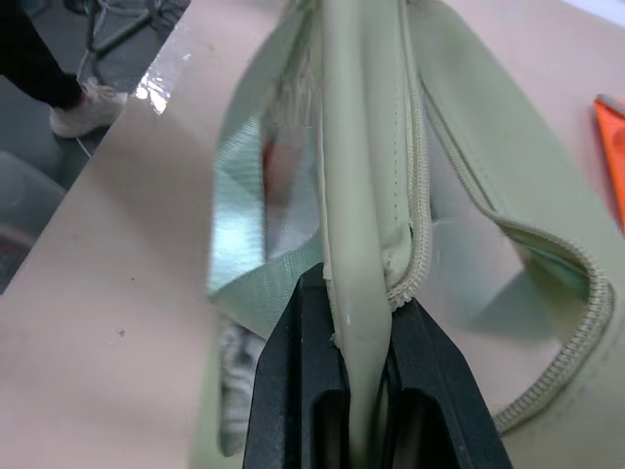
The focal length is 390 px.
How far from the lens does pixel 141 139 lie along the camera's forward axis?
300 millimetres

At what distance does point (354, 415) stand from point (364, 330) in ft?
0.046

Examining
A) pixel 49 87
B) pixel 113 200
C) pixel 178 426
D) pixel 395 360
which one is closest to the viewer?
pixel 395 360

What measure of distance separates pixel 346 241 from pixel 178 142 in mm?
274

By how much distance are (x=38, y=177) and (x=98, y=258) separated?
25.9 cm

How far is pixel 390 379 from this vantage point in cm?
6.2

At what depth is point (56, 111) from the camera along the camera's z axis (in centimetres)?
105.3

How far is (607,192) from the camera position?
0.423m

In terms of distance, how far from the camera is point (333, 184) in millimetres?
76

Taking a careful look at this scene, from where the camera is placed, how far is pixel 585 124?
48.4 cm

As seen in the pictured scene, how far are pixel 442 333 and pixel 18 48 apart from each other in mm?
1109

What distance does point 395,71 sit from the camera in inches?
4.01

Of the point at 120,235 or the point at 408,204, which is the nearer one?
the point at 408,204

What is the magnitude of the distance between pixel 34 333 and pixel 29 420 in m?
0.047

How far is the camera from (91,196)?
0.266 meters

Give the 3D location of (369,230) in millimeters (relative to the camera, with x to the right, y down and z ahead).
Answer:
(11, -1, 71)

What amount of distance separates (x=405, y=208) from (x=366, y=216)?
12mm

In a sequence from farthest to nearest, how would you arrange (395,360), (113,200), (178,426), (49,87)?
(49,87) > (113,200) > (178,426) > (395,360)

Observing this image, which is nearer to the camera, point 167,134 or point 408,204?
point 408,204

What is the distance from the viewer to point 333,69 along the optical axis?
0.298 ft

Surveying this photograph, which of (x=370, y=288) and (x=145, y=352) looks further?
(x=145, y=352)

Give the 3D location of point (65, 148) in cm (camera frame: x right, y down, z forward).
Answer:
(-70.7, -25.1, 110.8)

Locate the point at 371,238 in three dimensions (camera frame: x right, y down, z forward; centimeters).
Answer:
(1.2, 0.1, 7.1)
